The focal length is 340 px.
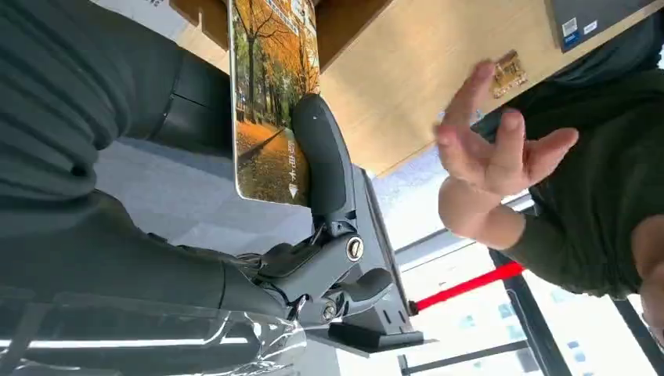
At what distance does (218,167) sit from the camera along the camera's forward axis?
179.4 cm

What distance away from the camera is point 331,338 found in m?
1.136

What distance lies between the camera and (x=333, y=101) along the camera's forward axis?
1.583 feet

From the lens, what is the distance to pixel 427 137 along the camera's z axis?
0.617 metres

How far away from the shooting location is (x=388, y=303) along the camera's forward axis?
128.0 centimetres

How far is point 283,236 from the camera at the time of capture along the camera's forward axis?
105.44 inches

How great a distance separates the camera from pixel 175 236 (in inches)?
92.15

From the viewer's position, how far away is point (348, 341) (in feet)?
3.625
